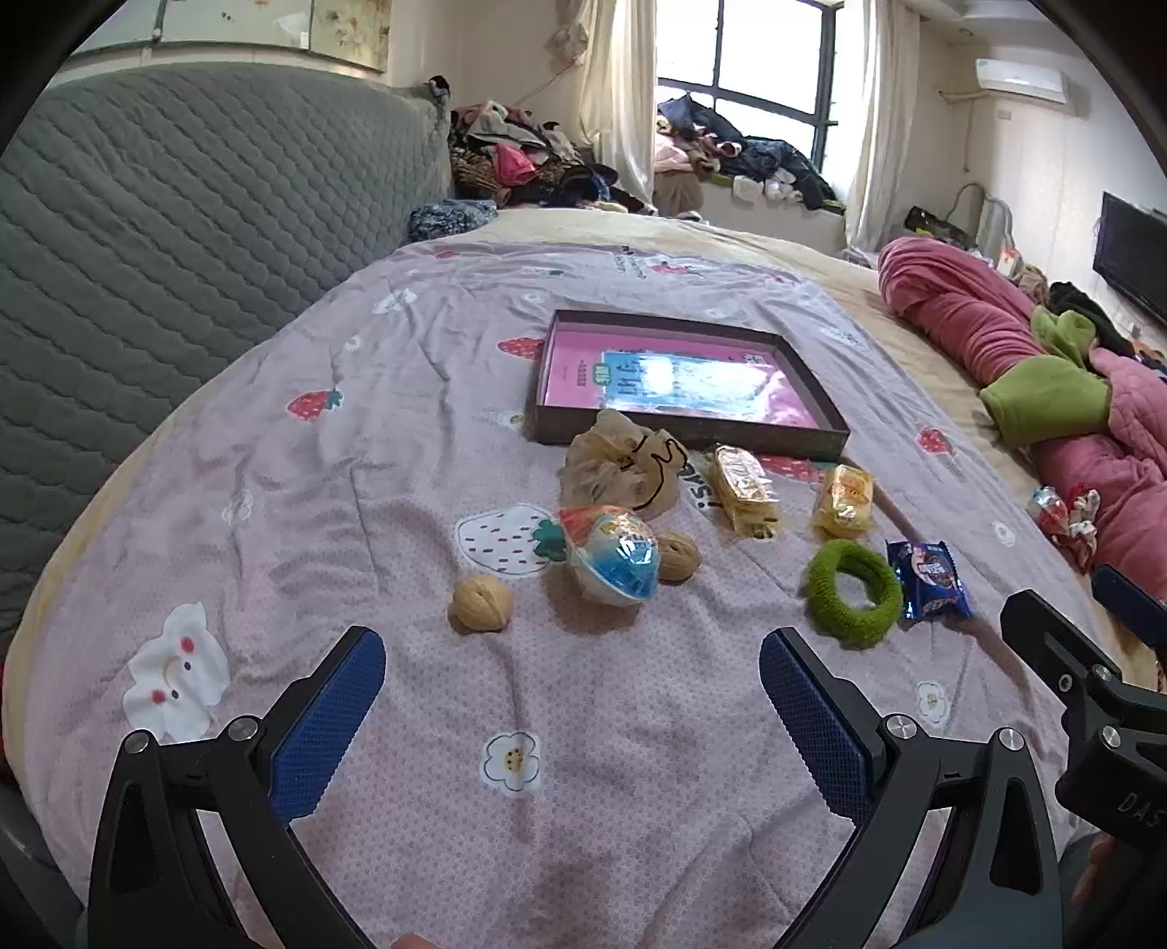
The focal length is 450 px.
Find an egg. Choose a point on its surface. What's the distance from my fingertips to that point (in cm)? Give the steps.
Where the fingertips would meet: pixel (575, 617), depth: about 13.1 cm
Egg: pixel (613, 555), depth: about 23.6 cm
Ahead = object depth - fingertip depth = 23.6 - 13.1 = 10.5 cm
Right of the fingertips: about 2.0 cm
Down from the fingertips: about -0.5 cm
Distance = sqrt(ahead^2 + right^2 + down^2) = sqrt(10.5^2 + 2.0^2 + (-0.5)^2) = 10.7 cm
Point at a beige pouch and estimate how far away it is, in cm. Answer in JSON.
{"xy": [621, 468], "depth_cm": 31.9}
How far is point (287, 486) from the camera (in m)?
0.31
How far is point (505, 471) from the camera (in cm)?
34.8
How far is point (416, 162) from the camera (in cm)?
105.5
